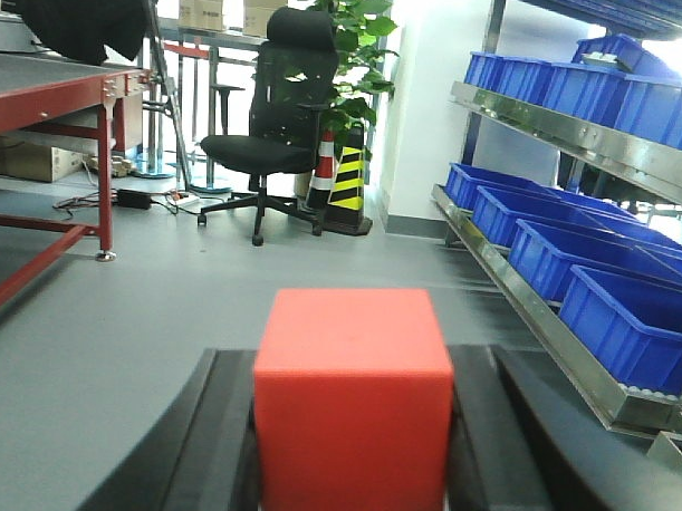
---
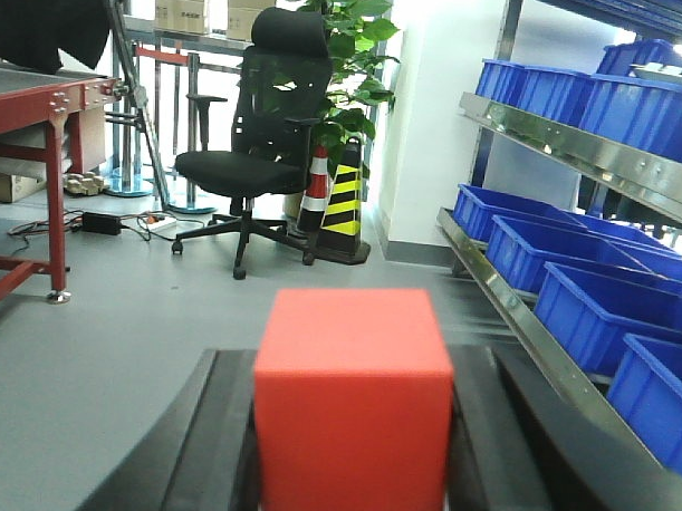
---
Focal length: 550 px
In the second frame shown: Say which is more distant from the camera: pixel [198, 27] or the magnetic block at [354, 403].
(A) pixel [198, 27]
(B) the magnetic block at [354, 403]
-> A
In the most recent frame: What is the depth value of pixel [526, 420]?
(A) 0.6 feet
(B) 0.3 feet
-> B
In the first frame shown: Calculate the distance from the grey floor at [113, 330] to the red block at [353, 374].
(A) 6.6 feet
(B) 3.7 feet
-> A
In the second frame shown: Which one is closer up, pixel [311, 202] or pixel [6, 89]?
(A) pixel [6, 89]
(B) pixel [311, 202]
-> A
